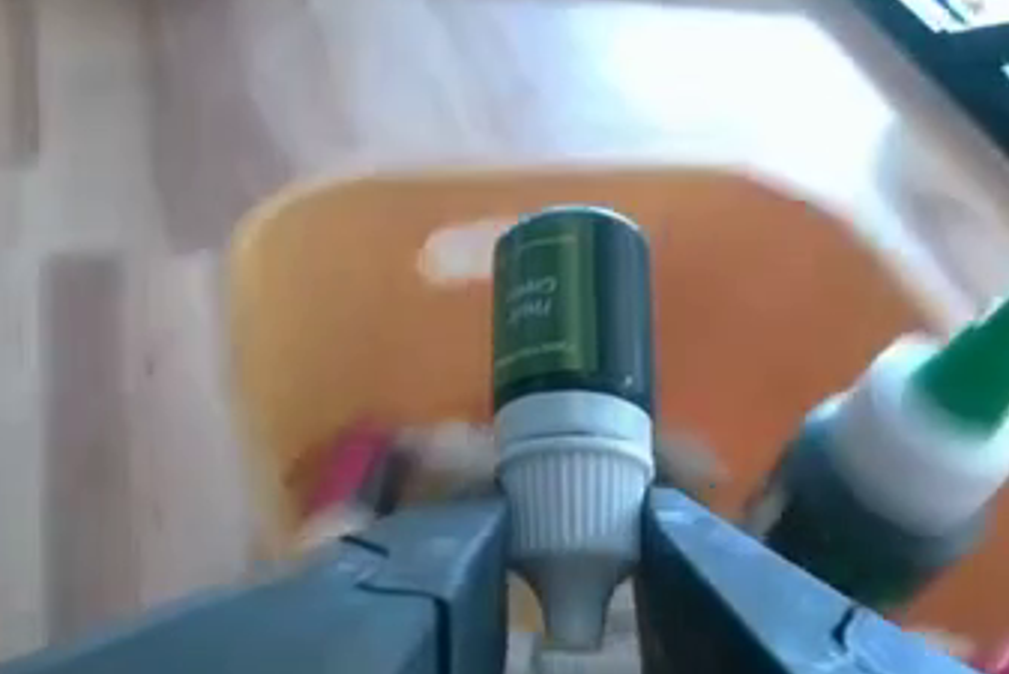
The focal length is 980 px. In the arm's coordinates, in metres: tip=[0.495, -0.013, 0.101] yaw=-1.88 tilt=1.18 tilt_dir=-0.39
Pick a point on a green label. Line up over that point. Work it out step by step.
Green label: pixel (573, 328)
Where the gripper would land: (584, 521)
Gap right in the image: about -0.005 m
Gap up in the image: about 0.015 m
Image right, in the arm's axes = (cos(yaw), sin(yaw)) = (cos(-1.88), sin(-1.88)) = (-0.304, -0.953)
Image up, in the arm's axes = (-sin(yaw), cos(yaw)) = (0.953, -0.304)
Move = gap right * image right + gap up * image up = -0.005 * (-0.304, -0.953) + 0.015 * (0.953, -0.304) = (0.016, 0.000) m
New position = tip + move = (0.495, -0.013) + (0.016, 0.000) = (0.511, -0.013) m
Length of the move = sqrt(0.016^2 + 0.000^2) = 0.016 m
Lined up already (within 0.02 m)? 0.016 < 0.02, so yes
